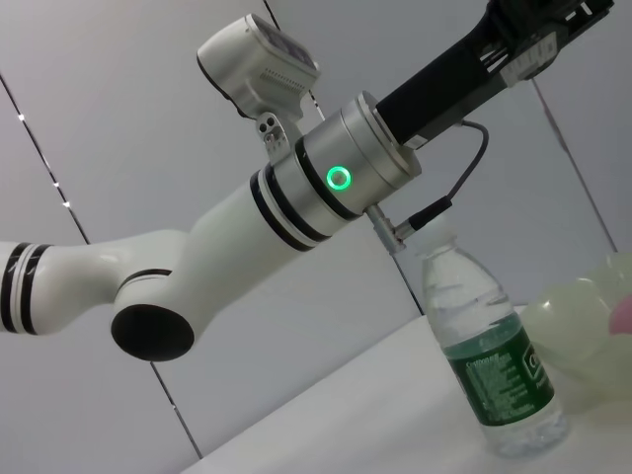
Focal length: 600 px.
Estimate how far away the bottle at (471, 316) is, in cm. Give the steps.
Real size ≈ 17.2 cm
Edges: (427, 226), (539, 451)
Size in the image = √((539 - 427)² + (451 - 226)²) = 251 px
Distance = focal length × real size / size in the image = 600 × 17.2 / 251 = 41.1 cm
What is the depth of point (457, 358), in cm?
42.0
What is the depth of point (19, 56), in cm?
80.7
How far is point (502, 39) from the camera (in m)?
0.340
